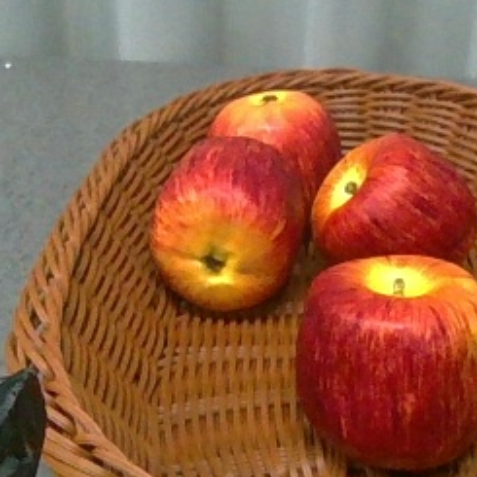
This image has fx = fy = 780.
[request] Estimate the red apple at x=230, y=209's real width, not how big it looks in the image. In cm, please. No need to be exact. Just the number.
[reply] 6
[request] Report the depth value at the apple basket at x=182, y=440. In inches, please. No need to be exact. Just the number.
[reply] 11
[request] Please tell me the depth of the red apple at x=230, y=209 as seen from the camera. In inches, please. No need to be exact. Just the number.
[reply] 12
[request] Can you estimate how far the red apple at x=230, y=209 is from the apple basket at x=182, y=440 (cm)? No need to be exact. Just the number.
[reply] 9
